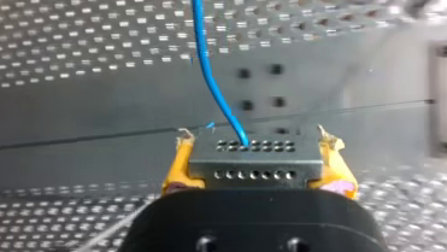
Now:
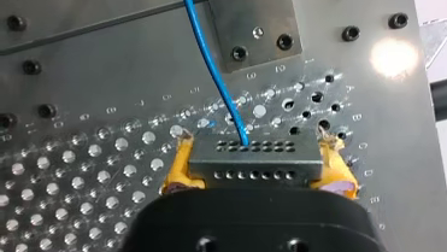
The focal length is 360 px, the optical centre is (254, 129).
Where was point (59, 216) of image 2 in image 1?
hidden
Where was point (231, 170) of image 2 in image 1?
moved
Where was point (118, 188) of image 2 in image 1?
hidden
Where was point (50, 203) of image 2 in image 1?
hidden
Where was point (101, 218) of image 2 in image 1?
hidden
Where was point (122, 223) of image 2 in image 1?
out of view
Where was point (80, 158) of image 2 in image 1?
hidden
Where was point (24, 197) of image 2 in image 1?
hidden
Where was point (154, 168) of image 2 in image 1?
hidden
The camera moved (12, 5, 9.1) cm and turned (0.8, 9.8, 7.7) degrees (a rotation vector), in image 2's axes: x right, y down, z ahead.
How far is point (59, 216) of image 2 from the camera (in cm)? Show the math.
Match in image 1: hidden, so can't triangulate
Estimated depth: about 26.6 cm
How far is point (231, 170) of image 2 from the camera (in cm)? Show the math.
Match in image 1: it moved, so can't triangulate
Estimated depth: about 11.7 cm
